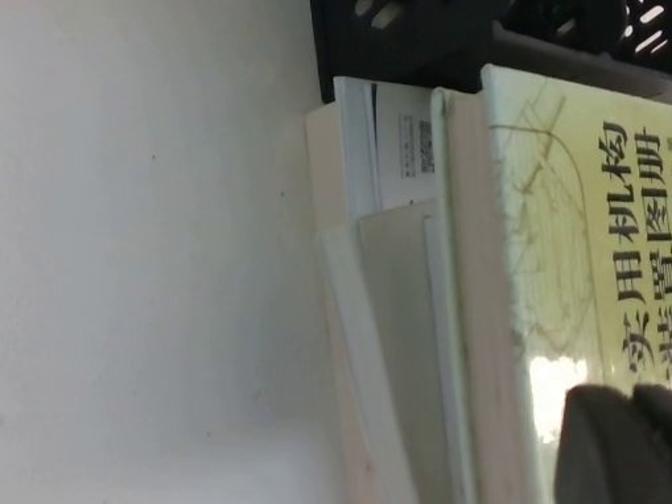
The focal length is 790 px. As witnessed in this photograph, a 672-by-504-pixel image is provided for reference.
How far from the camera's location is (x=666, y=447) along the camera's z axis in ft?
0.304

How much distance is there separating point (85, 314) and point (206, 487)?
3.10 inches

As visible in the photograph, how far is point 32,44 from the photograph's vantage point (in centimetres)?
28.1

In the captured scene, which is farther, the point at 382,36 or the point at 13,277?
the point at 382,36

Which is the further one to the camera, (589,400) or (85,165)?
(85,165)

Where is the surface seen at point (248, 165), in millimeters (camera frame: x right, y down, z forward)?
(-37, -37, 334)

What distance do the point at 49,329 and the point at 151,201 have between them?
0.062 meters

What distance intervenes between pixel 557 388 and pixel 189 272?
14.6cm

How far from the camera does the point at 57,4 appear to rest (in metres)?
0.290

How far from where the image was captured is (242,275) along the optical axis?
322 mm

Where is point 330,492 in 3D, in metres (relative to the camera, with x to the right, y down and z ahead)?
(-0.002, 0.100, 0.334)

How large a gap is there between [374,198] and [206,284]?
7.6cm

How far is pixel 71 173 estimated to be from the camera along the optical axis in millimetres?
282

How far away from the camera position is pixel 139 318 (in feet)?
0.947

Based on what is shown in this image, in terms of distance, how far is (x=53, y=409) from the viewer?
0.862 ft

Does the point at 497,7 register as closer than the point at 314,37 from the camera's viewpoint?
Yes

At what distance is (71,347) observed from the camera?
27.0 cm
